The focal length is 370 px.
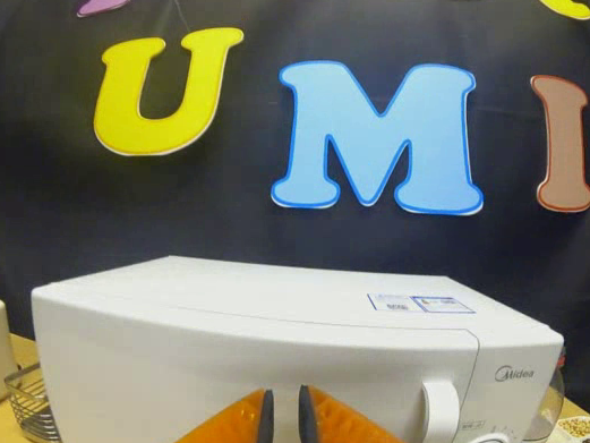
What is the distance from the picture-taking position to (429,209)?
21.51 inches

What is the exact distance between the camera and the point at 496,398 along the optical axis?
0.632ft

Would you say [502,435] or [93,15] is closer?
[502,435]

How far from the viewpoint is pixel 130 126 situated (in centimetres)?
61.4

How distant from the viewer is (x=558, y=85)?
0.532 m

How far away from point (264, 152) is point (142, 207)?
0.238 meters

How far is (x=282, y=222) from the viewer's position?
0.575 metres

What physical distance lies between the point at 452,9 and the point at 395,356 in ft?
2.393

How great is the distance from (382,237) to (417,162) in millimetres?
145

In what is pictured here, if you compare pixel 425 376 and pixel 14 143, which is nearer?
pixel 425 376

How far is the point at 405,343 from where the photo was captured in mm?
196

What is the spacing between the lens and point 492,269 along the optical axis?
54.0cm

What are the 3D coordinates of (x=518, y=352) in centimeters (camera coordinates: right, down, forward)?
(14.3, 9.3, 19.0)

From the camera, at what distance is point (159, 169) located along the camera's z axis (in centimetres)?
60.4

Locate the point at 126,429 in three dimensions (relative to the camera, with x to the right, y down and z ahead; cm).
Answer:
(-12.3, 17.2, 20.8)

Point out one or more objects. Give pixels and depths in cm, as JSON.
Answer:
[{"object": "upright handle", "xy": [439, 422], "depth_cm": 16.6}]

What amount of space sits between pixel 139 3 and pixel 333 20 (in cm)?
45.4

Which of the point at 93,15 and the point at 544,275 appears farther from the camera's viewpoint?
the point at 93,15
